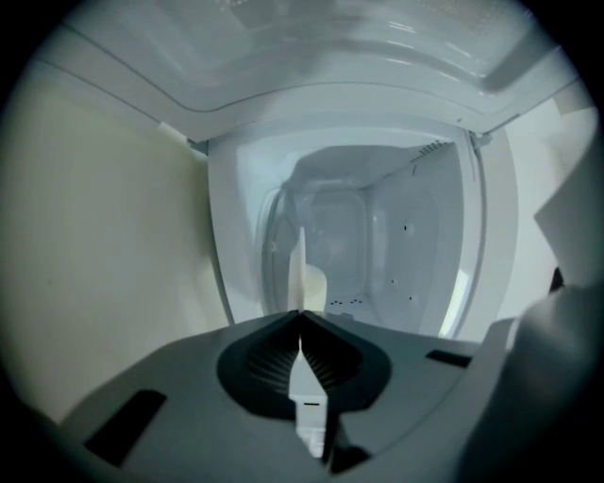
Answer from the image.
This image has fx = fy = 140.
Which one is less deep in the scene, the spot at (248, 286) or the spot at (401, 306)? Tell me briefly.
Answer: The nearer one is the spot at (248, 286).
Which one is less deep in the scene, the spot at (341, 255) or the spot at (280, 129)? Tell me briefly.
Answer: The nearer one is the spot at (280, 129).
Which one is less deep in the scene, the spot at (176, 212) or the spot at (358, 248)? Tell me briefly.
Answer: The nearer one is the spot at (176, 212).
